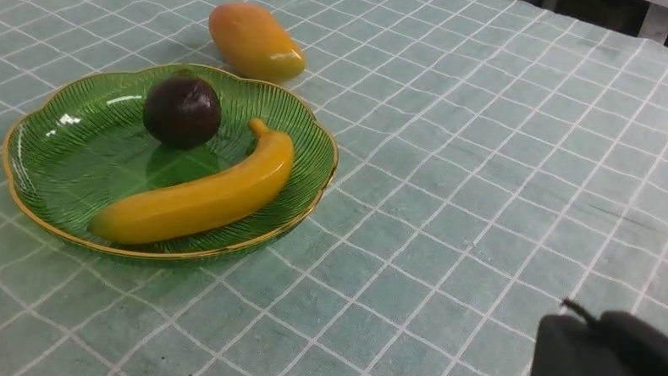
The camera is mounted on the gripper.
- Work out how far the surface at (643, 35) is from the camera's viewpoint. Give it in centimetres.
- approx. 117.5 cm
- Identify whichever of the surface at (141, 360) and the surface at (234, 214) lies farther from the camera.
- the surface at (234, 214)
- The surface at (81, 320) or the surface at (367, 106), which one's closer?
- the surface at (81, 320)
- Does the surface at (317, 88) appear closer to the camera than the surface at (91, 285) in this picture?
- no
- Based on this photo, what's the distance between the surface at (643, 35) and the surface at (91, 285), in centimetres?
- approx. 95.3 cm
